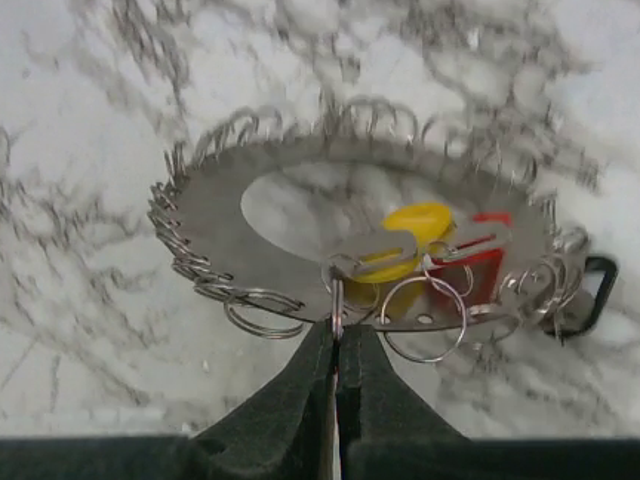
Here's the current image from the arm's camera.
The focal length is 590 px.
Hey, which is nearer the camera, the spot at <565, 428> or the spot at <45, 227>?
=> The spot at <565, 428>
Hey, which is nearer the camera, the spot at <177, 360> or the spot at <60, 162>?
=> The spot at <177, 360>
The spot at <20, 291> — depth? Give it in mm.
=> 306 millimeters
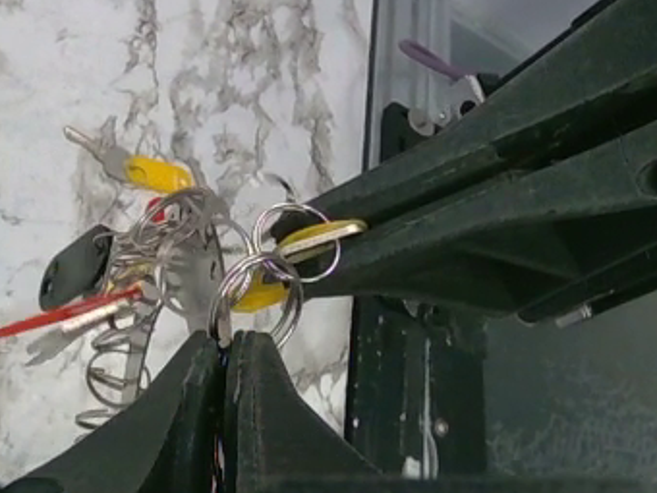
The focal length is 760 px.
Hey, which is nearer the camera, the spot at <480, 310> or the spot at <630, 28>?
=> The spot at <630, 28>
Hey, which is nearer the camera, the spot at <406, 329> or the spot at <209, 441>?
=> The spot at <209, 441>
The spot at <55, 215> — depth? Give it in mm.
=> 450 millimeters
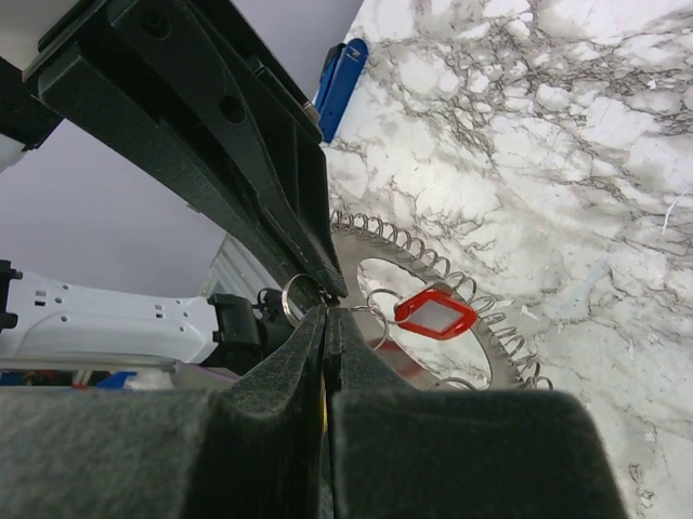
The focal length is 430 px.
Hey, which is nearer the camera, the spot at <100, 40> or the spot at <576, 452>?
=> The spot at <576, 452>
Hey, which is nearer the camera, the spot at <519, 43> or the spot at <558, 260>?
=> The spot at <558, 260>
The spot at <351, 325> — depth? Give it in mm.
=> 120 millimeters
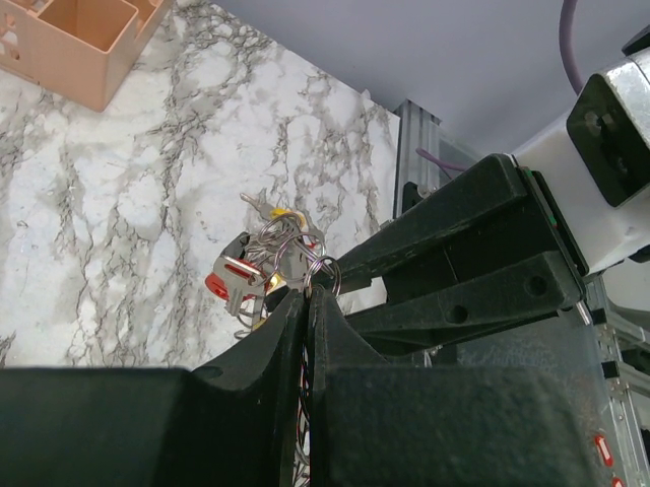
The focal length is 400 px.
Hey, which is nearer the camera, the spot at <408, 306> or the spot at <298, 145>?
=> The spot at <408, 306>
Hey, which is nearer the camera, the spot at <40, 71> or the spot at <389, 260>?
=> The spot at <389, 260>
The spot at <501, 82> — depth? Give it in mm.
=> 721 millimeters
